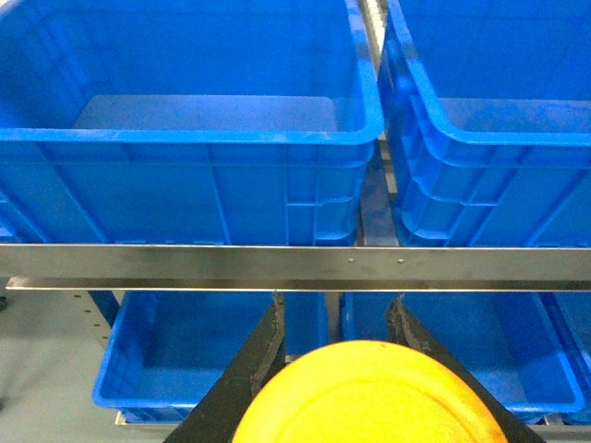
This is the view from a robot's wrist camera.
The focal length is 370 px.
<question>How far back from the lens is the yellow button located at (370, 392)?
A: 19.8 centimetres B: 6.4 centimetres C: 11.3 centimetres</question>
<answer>B: 6.4 centimetres</answer>
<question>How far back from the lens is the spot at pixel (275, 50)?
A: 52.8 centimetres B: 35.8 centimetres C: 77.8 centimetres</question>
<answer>A: 52.8 centimetres</answer>
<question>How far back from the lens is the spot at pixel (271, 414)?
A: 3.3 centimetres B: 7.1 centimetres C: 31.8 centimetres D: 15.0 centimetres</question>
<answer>B: 7.1 centimetres</answer>
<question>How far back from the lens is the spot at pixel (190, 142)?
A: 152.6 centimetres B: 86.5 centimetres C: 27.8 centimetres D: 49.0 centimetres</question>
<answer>C: 27.8 centimetres</answer>
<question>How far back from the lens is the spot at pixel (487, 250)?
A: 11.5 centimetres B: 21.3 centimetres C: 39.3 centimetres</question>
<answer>C: 39.3 centimetres</answer>
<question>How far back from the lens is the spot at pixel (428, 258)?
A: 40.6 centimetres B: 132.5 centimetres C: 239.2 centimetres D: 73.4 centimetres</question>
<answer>A: 40.6 centimetres</answer>
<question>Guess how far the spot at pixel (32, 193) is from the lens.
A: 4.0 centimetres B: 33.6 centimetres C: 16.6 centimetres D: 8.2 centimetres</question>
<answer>B: 33.6 centimetres</answer>
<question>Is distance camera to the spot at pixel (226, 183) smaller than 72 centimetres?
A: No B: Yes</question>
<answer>B: Yes</answer>
